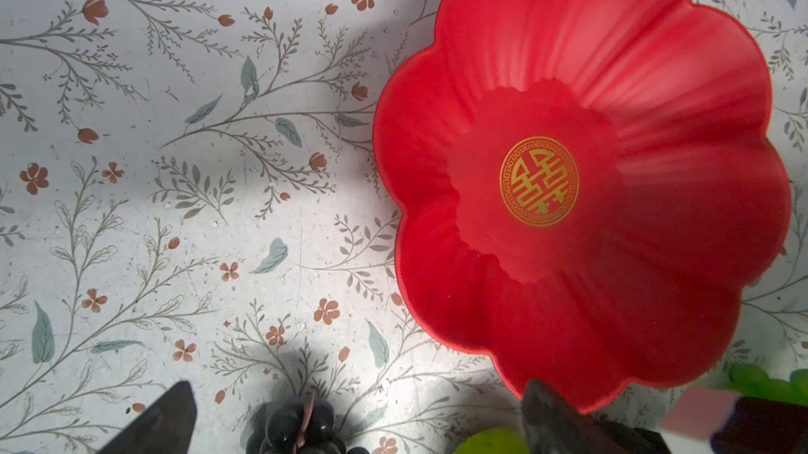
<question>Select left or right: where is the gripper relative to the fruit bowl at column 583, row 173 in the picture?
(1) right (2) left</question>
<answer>2</answer>
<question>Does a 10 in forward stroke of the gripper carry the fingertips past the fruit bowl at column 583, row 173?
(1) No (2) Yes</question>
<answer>2</answer>
